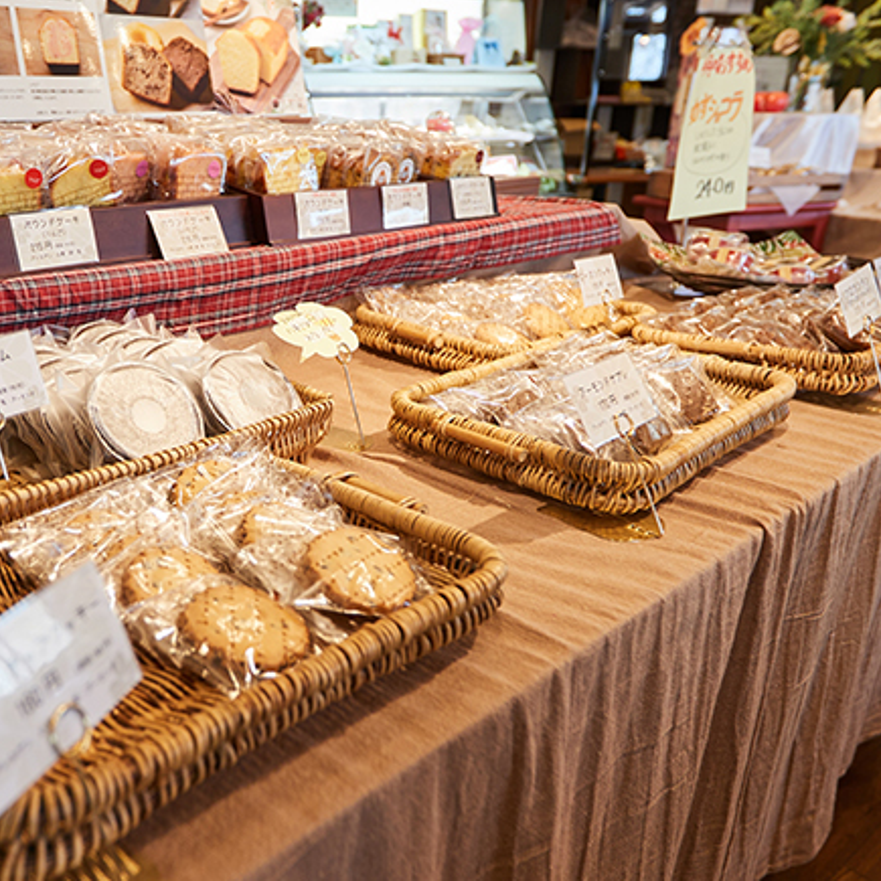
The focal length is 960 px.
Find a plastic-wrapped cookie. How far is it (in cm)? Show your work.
Position in the image: (244, 628)
Opposite edges: (183, 612), (306, 647)
Size in the image = √((306 - 183)² + (647 - 612)²) = 128 px
True size ≈ 7.4 cm
Distance = focal length · true size / size in the image = 960 · 7.4 / 128 = 55.5 cm
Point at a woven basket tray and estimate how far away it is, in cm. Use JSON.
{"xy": [19, 493], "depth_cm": 65.0}
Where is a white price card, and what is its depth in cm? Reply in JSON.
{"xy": [31, 685], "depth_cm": 44.1}
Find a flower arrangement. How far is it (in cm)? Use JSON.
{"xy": [825, 31], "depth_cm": 232.0}
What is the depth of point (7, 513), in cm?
64.7
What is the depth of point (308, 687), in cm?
50.5
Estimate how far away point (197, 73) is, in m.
1.260
